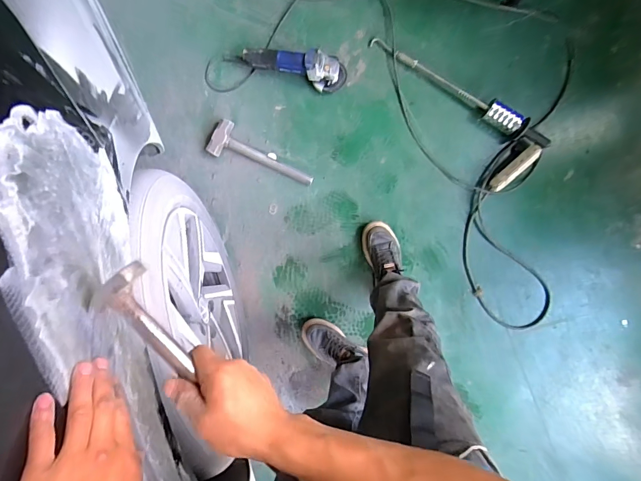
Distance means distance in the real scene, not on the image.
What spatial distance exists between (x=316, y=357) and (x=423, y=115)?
0.81 meters

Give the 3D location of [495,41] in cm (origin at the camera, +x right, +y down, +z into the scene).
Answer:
(50.0, -56.7, 110.4)

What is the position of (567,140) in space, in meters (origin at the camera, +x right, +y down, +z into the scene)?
(0.725, -0.292, 1.137)

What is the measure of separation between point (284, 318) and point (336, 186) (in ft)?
1.44

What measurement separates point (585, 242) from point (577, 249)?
0.03 m

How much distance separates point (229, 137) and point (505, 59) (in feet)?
2.73

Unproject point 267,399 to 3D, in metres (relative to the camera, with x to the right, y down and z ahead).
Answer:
(-0.052, 0.157, 0.382)

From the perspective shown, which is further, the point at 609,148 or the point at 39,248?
the point at 609,148

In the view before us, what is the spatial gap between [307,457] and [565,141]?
118.4cm

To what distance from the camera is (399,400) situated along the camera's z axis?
542 millimetres

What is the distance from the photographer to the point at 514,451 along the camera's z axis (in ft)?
4.17

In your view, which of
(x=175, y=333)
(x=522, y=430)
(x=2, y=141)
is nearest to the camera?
(x=2, y=141)

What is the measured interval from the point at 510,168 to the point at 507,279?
345 millimetres

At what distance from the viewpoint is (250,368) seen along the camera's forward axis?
39.5 centimetres

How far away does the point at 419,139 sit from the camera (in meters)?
1.16

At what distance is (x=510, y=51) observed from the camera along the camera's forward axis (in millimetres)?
1109

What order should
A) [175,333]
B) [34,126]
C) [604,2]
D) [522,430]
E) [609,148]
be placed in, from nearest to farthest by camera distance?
[34,126], [175,333], [604,2], [609,148], [522,430]

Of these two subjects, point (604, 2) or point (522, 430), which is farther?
point (522, 430)

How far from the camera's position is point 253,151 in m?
1.16

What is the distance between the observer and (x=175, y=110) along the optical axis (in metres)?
1.14

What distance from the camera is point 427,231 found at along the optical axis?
1208 millimetres

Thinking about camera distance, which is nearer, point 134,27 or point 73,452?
point 73,452

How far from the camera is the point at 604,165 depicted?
3.731 ft
